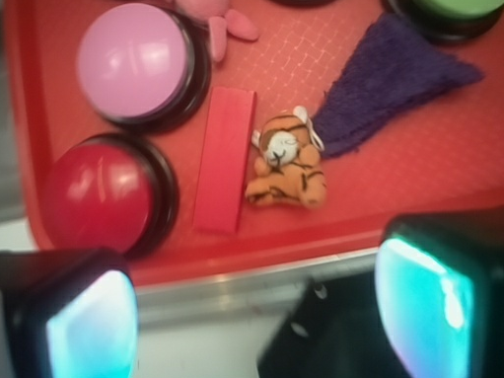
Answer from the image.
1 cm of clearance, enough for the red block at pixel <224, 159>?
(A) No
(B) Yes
A
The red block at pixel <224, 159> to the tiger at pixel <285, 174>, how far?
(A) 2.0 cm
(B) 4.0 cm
B
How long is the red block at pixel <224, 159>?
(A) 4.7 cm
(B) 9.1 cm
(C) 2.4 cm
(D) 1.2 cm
B
